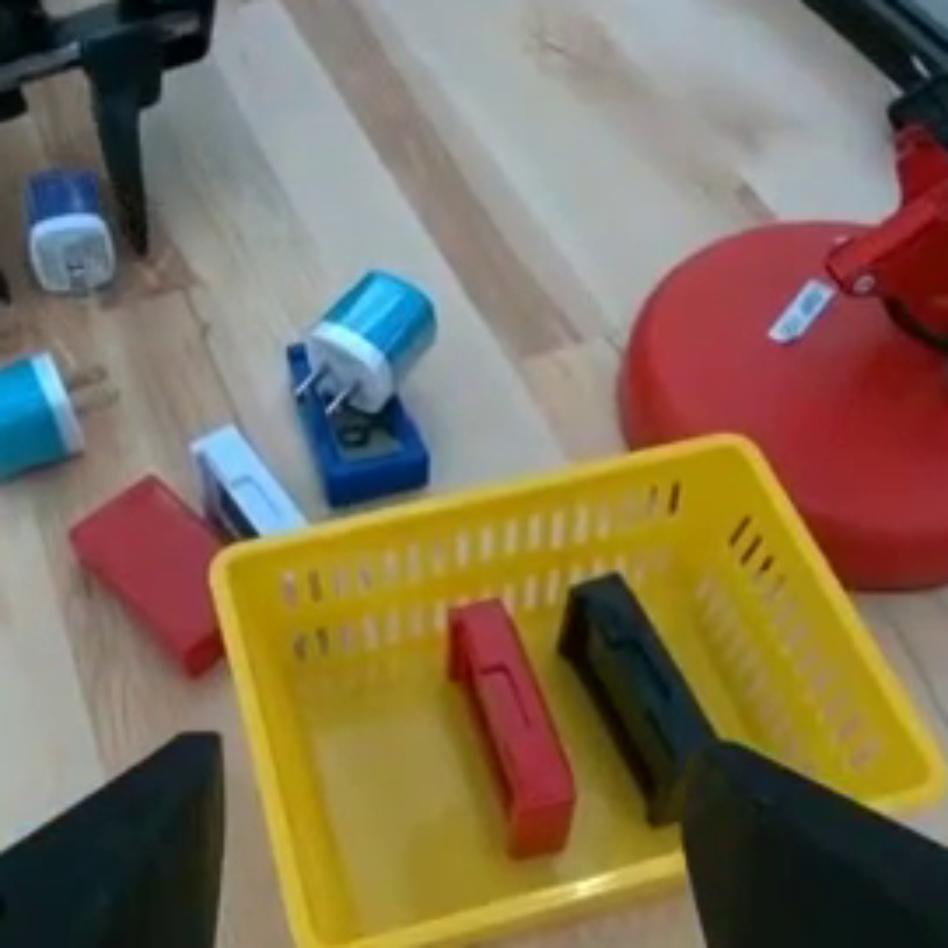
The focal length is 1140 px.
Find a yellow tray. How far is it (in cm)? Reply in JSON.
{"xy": [673, 515], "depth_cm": 32.7}
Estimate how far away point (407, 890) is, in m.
0.303
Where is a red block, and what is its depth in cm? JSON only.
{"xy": [494, 673], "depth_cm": 30.2}
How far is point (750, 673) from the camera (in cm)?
32.0
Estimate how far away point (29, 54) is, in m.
0.428
